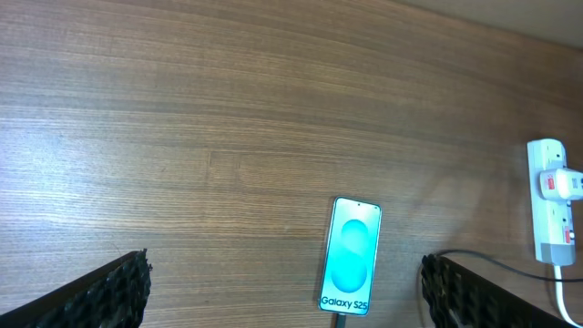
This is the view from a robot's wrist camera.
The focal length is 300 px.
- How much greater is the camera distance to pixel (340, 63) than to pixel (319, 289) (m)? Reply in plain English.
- The camera's distance to pixel (340, 63) is greater than its distance to pixel (319, 289) by 0.066 m.
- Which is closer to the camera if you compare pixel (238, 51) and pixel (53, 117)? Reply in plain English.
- Of pixel (238, 51) and pixel (53, 117), the camera is closer to pixel (53, 117).
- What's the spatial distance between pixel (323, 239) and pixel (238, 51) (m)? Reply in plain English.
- Pixel (238, 51) lies at a distance from pixel (323, 239) of about 0.281 m.
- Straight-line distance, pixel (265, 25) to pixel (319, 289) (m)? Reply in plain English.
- Taking depth into account, pixel (265, 25) and pixel (319, 289) are 0.372 m apart.
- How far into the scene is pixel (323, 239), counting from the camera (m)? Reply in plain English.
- Pixel (323, 239) appears at a camera distance of 0.393 m.
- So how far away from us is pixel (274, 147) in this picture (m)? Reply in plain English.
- From the lens, pixel (274, 147) is about 0.397 m away.
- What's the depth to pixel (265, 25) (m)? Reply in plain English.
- Pixel (265, 25) has a depth from the camera of 0.424 m.
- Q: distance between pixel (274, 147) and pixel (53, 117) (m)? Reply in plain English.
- Between pixel (274, 147) and pixel (53, 117), the distance is 0.260 m.
